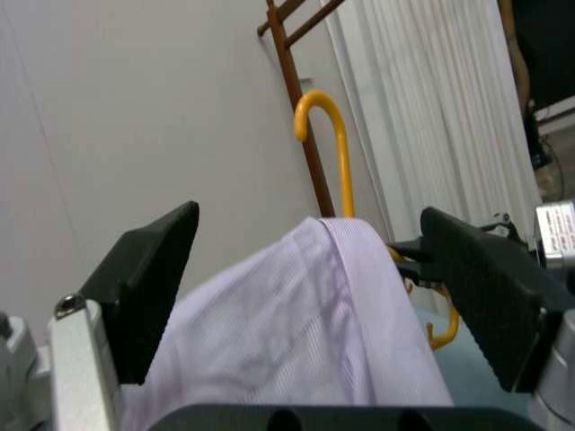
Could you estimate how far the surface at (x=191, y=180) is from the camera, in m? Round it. 0.81 m
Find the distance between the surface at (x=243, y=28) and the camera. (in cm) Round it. 102 cm
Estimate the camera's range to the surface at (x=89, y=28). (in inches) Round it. 27 in
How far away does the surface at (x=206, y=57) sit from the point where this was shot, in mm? 906 mm
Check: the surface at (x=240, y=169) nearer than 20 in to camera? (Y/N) N
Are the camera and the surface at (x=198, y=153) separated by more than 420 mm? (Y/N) Y
